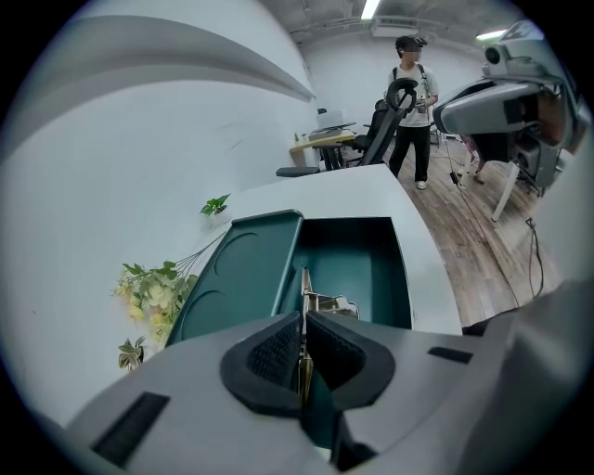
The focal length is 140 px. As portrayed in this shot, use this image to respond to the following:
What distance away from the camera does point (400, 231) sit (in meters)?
0.21

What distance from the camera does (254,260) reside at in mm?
174

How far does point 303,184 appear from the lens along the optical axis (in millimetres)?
458

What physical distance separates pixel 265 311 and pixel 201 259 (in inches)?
12.54

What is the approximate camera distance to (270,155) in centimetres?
91.2

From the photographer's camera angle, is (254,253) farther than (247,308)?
Yes

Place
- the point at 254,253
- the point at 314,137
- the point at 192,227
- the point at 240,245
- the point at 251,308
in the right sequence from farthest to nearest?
the point at 314,137 → the point at 192,227 → the point at 240,245 → the point at 254,253 → the point at 251,308

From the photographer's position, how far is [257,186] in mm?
759

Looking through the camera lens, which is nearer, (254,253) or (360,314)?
(360,314)

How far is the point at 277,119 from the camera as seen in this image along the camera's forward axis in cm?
102.6

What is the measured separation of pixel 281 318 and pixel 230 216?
17.55 inches

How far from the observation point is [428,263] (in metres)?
0.16

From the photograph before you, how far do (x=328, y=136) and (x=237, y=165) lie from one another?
103.6 cm

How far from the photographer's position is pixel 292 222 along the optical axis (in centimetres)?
20.2

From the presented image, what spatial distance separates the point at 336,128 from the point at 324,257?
250.5cm

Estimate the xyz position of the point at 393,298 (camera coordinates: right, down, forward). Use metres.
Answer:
(0.111, 0.072, 0.144)

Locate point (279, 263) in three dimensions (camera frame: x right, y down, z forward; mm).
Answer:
(-24, 30, 159)

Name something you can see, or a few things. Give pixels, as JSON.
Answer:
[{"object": "person", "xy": [422, 141]}]
